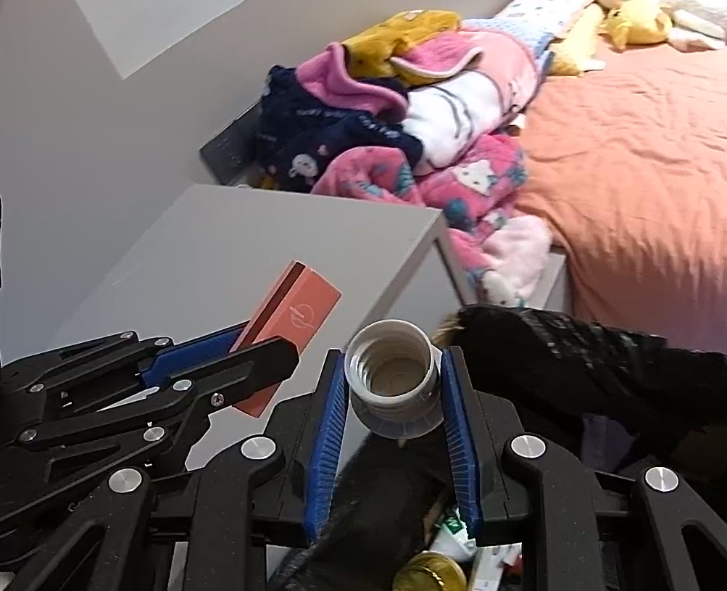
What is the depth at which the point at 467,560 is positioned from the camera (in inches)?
16.52

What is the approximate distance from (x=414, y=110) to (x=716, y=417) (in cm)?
61.6

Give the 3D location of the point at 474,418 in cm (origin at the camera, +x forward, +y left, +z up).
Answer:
(9.1, -2.3, -2.7)

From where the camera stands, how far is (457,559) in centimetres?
42.3

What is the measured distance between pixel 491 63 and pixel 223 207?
23.15 inches

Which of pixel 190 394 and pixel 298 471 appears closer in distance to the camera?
pixel 298 471

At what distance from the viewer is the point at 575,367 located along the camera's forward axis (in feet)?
1.195

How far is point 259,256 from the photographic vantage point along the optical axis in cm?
46.1

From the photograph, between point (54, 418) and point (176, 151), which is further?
point (176, 151)

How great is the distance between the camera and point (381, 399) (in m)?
0.119

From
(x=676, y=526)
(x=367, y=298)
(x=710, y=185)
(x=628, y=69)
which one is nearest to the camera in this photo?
(x=676, y=526)

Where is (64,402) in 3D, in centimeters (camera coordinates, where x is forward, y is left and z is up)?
(15.3, 12.6, -4.8)

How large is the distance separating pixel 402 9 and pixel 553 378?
97.7 centimetres

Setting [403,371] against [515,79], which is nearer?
[403,371]

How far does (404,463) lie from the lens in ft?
1.377

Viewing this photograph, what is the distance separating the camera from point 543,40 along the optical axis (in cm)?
97.2

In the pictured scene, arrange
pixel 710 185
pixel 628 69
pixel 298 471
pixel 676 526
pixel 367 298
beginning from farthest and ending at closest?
pixel 628 69 > pixel 710 185 > pixel 367 298 > pixel 298 471 > pixel 676 526

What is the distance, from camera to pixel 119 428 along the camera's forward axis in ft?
0.412

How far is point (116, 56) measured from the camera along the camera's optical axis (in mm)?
537

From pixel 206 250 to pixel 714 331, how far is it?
77.7 cm

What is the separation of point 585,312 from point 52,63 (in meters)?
0.979

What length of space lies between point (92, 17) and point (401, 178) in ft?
1.789

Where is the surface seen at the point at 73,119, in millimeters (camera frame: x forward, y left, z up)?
(521, 439, 247)
